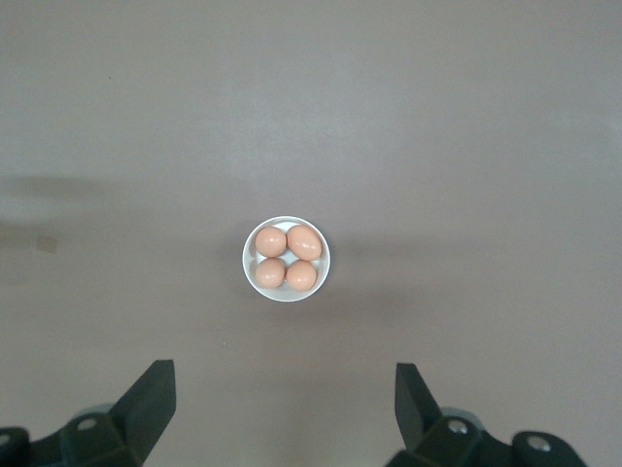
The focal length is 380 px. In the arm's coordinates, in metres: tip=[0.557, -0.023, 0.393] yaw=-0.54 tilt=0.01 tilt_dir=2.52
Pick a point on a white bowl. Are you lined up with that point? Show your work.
White bowl: at (284, 292)
Going straight down, the gripper lands at: (305, 249)
Error right in the image ~ -0.030 m
Error up in the image ~ -0.060 m
Image right, in the arm's axes = (cos(yaw), sin(yaw)) = (cos(-0.54), sin(-0.54)) = (0.858, -0.514)
Image up, in the arm's axes = (-sin(yaw), cos(yaw)) = (0.514, 0.858)
Move = error right * image right + error up * image up = -0.030 * (0.858, -0.514) + (-0.060) * (0.514, 0.858) = (-0.057, -0.036) m
New position = tip + move = (0.557, -0.023) + (-0.057, -0.036) = (0.500, -0.059) m
Length of the move = sqrt((-0.057)**2 + (-0.036)**2) = 0.067 m
Lined up (within 0.02 m)? 0.067 >= 0.02, so no
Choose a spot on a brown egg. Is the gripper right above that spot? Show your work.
Brown egg: at (303, 240)
Going straight down, the gripper lands at: (305, 249)
Error right in the image ~ -0.001 m
Error up in the image ~ 0.012 m
Image right, in the arm's axes = (cos(yaw), sin(yaw)) = (cos(-0.54), sin(-0.54)) = (0.858, -0.514)
Image up, in the arm's axes = (-sin(yaw), cos(yaw)) = (0.514, 0.858)
Move = error right * image right + error up * image up = -0.001 * (0.858, -0.514) + 0.012 * (0.514, 0.858) = (0.005, 0.011) m
New position = tip + move = (0.557, -0.023) + (0.005, 0.011) = (0.562, -0.012) m
Length of the move = sqrt(0.005**2 + 0.011**2) = 0.012 m
Lined up (within 0.02 m)? 0.012 < 0.02, so yes
